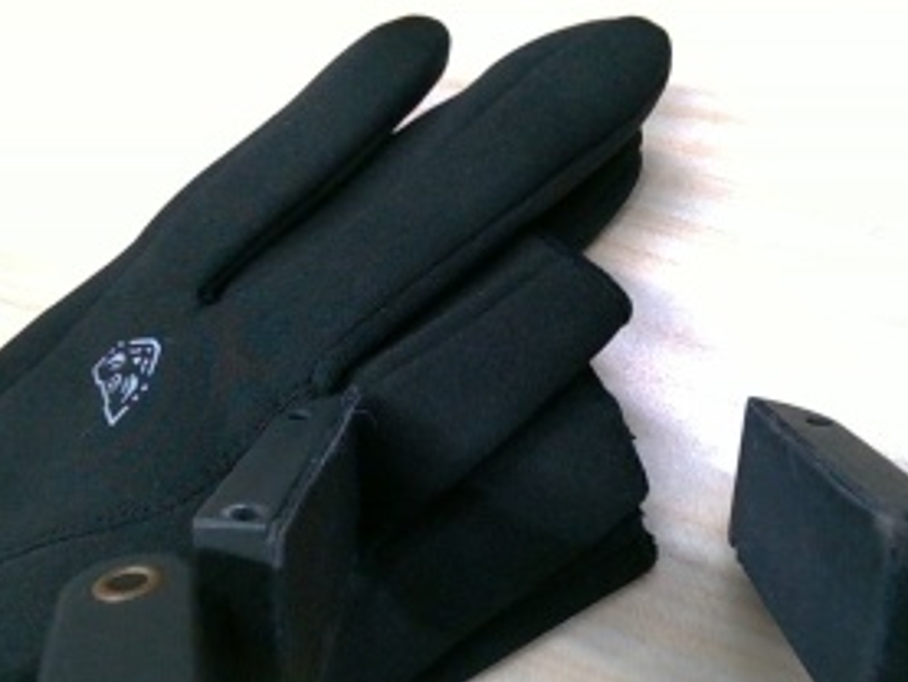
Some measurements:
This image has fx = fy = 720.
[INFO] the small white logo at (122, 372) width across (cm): 1.3
